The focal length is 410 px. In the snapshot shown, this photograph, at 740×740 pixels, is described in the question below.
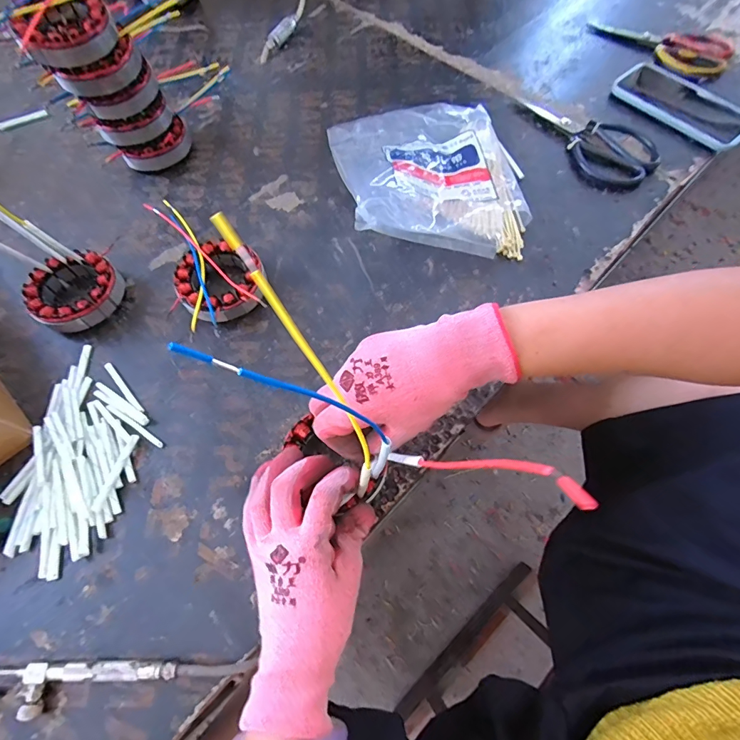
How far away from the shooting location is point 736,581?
1.182 feet

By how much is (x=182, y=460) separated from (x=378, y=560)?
598 mm

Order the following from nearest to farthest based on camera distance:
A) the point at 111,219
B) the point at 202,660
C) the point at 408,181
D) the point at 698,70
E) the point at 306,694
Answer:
the point at 306,694 → the point at 202,660 → the point at 408,181 → the point at 111,219 → the point at 698,70

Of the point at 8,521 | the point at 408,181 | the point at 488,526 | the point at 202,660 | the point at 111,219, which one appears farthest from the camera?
the point at 488,526

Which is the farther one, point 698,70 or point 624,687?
point 698,70

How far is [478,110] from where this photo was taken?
53.1 cm

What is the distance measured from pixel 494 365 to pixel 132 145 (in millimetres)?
501

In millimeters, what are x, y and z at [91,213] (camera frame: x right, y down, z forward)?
(-335, -188, 491)

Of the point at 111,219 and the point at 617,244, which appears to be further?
the point at 111,219

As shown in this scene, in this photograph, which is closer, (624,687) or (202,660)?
(202,660)

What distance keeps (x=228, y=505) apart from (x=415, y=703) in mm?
640

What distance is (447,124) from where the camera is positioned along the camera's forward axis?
518 mm

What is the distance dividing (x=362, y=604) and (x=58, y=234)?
30.77 inches

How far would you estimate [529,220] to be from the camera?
45.3cm

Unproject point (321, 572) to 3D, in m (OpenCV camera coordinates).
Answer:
(-0.032, 0.133, 0.268)

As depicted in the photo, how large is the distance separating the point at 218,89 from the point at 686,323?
2.091 feet

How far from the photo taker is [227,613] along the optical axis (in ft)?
1.018

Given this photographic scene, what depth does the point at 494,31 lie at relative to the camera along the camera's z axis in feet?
2.052

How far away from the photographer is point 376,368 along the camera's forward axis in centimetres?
27.2

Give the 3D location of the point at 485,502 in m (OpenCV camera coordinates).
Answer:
(0.244, 0.281, 0.865)

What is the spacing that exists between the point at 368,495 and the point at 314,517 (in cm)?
5.4

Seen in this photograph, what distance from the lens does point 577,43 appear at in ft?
1.985

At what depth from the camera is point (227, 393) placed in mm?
388
